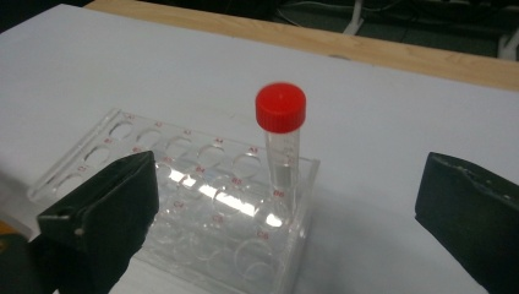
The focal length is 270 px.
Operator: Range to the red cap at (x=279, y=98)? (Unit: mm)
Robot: 107 millimetres.
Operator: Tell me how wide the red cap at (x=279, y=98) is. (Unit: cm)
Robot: 1.9 centimetres.
